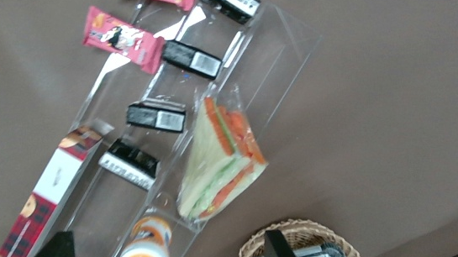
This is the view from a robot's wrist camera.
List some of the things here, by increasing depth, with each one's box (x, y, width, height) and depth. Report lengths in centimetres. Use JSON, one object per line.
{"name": "wrapped sandwich", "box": [178, 97, 89, 123], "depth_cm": 29.5}
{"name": "small black box", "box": [162, 40, 60, 40], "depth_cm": 39.5}
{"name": "small black box", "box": [126, 102, 60, 31], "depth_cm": 40.5}
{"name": "small black box", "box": [99, 139, 61, 52], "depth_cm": 41.7}
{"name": "pink snack packet", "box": [83, 7, 82, 67], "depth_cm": 46.8}

